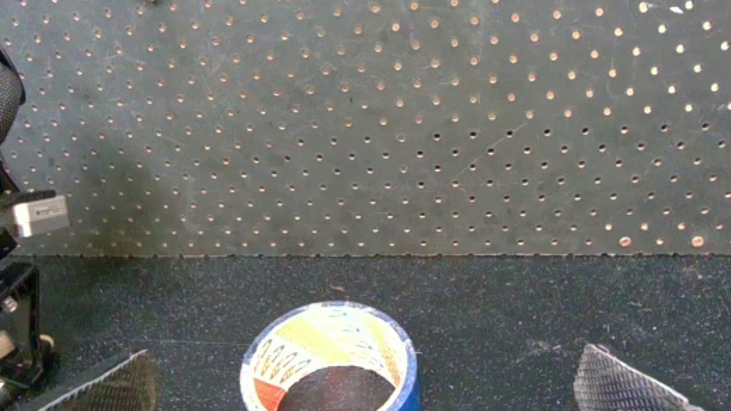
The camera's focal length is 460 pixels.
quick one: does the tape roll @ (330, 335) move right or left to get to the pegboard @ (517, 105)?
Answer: Right.
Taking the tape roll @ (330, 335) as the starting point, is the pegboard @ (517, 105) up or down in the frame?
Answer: Up.
